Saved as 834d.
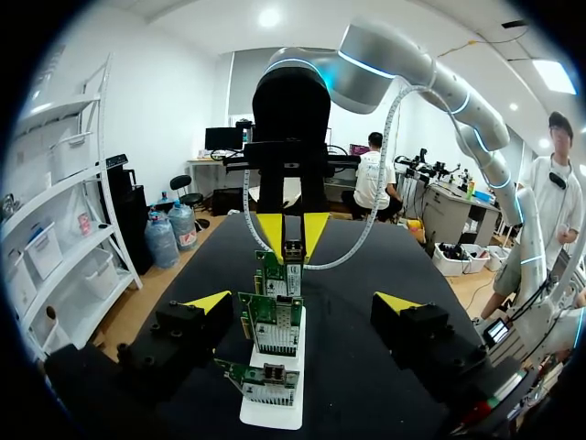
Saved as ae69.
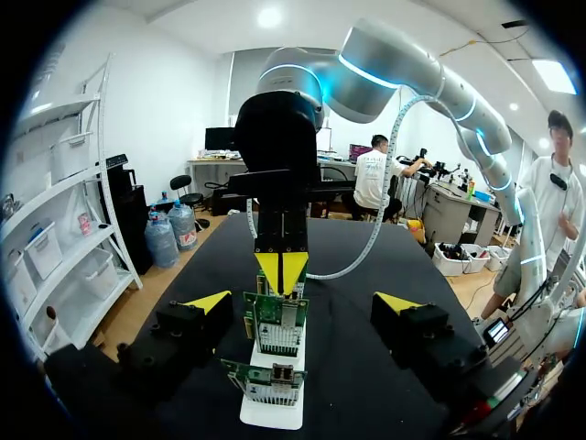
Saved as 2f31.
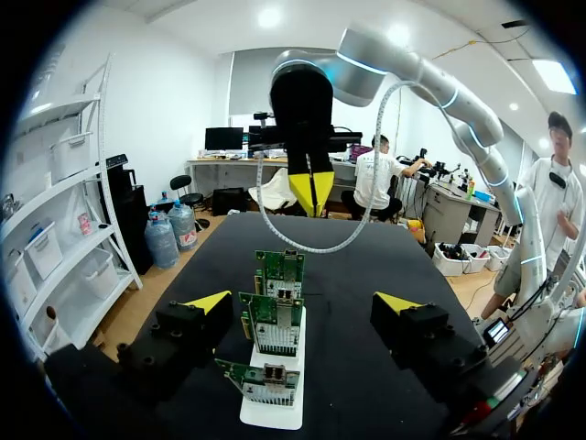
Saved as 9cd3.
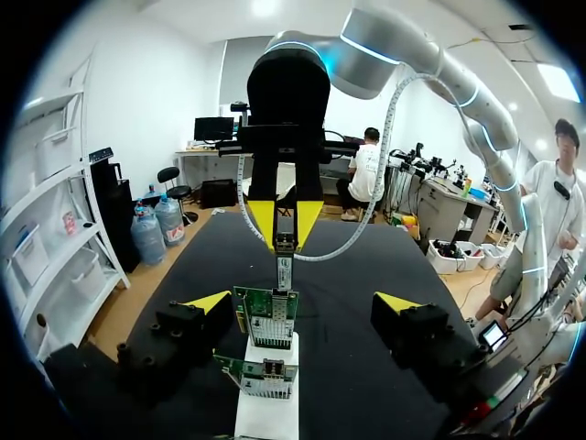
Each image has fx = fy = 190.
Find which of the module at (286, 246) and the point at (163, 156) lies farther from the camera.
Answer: point at (163, 156)
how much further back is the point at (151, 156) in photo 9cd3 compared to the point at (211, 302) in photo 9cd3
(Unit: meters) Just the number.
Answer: 1.537
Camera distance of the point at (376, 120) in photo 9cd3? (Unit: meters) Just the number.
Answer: 2.464
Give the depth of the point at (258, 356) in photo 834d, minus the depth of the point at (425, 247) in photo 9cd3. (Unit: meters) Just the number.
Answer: -1.481
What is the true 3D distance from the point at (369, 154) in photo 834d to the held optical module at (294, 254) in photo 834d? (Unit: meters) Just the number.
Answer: 1.946
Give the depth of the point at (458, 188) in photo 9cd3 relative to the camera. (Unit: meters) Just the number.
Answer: 1.849
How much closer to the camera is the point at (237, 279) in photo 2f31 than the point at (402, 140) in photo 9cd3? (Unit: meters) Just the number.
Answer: 2.127
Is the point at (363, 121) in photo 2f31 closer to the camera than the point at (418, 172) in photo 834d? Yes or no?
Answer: no
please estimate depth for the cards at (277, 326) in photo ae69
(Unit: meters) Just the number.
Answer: 0.191
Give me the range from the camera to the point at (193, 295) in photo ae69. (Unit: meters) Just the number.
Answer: 0.329
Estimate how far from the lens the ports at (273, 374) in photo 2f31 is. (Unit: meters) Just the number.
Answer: 0.098
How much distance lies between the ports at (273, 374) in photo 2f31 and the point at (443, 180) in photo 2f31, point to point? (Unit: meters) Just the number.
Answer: 3.176
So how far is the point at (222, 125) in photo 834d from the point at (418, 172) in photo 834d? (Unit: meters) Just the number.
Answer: 2.970
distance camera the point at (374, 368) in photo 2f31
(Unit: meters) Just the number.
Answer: 0.219
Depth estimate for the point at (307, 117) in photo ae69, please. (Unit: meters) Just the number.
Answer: 0.123
